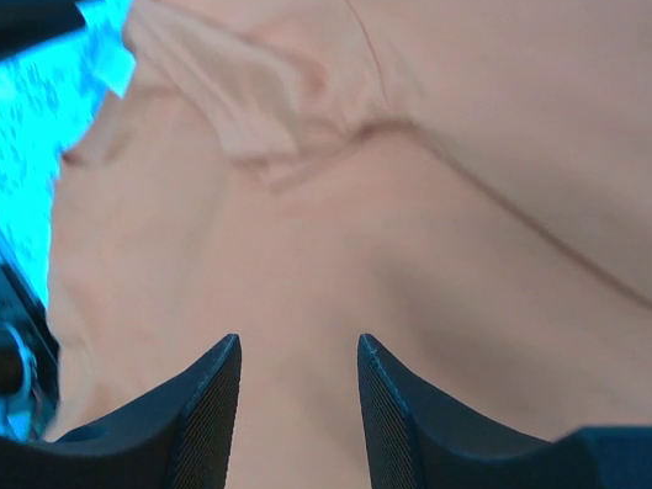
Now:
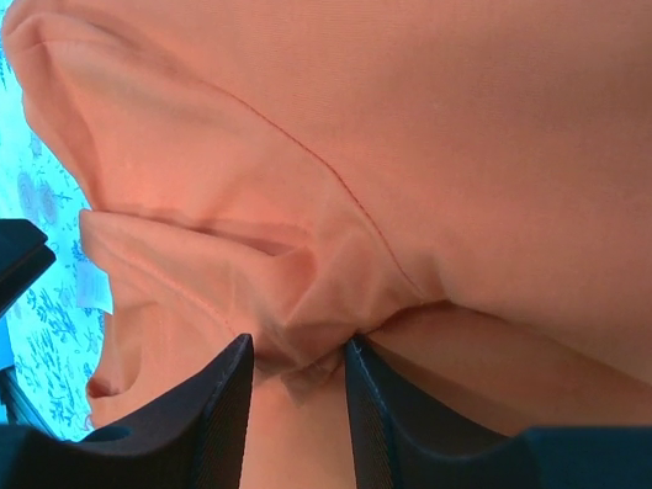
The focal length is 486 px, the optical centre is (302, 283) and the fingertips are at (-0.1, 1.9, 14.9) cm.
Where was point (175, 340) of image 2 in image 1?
[176, 130]
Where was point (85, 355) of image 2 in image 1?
[61, 133]
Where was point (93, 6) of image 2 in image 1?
out of view
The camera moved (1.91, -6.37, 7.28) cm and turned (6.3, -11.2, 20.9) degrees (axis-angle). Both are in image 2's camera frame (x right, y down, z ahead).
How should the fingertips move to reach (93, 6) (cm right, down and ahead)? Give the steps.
In image 1: out of view, so can't triangulate
Depth: about 18.8 cm
Right of the camera: about -8.2 cm
Down from the camera: about -10.9 cm
From the fingertips = (right, down, depth) - fingertips = (-8.2, -10.9, 18.8) - (-0.1, 1.9, 14.9) = (-8.1, -12.8, 3.9) cm
If I closed now, would that point be between the fingertips? no
